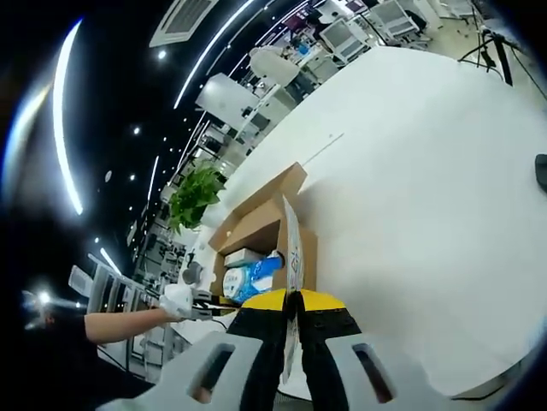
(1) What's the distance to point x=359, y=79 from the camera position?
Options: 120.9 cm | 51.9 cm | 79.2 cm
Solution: 51.9 cm
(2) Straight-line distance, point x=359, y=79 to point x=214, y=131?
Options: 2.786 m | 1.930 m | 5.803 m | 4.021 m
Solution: 5.803 m
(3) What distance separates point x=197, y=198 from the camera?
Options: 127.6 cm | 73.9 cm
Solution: 73.9 cm
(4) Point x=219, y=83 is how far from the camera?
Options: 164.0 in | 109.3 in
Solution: 164.0 in
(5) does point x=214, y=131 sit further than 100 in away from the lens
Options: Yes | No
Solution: Yes
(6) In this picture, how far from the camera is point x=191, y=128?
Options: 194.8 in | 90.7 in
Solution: 194.8 in
